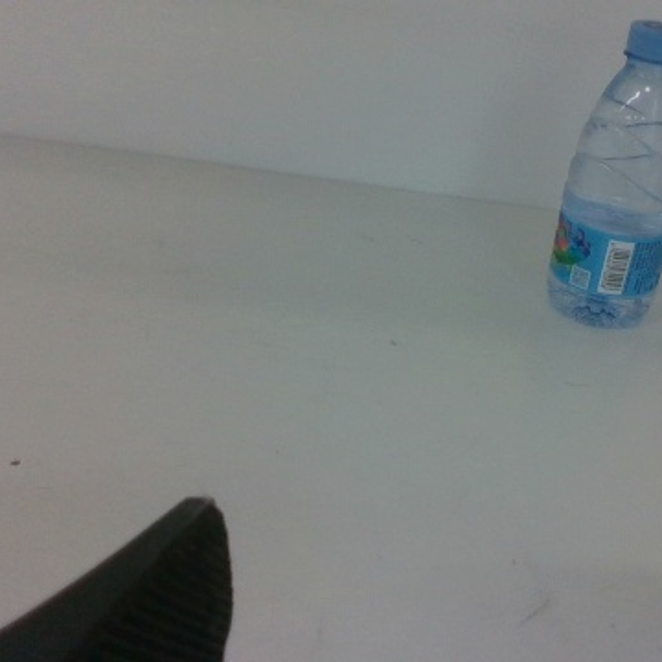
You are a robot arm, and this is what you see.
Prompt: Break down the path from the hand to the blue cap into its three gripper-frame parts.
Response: right 10.2 centimeters, up 5.9 centimeters, forward 34.5 centimeters

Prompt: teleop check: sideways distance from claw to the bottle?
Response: right 9.3 centimeters

